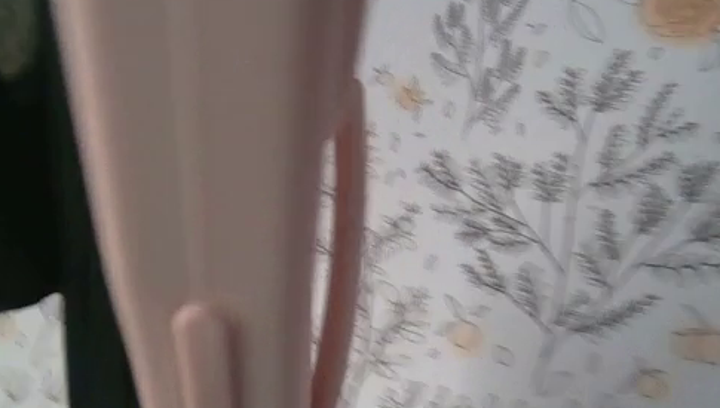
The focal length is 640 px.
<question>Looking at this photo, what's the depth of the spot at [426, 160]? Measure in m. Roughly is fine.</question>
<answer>0.25</answer>
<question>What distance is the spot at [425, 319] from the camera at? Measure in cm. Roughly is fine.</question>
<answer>22</answer>
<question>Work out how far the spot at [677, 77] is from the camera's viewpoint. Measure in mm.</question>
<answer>233</answer>
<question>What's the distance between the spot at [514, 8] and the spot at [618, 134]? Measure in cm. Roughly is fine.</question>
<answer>7</answer>
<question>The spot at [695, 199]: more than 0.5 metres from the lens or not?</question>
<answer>No</answer>
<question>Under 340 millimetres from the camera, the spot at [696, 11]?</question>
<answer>Yes</answer>
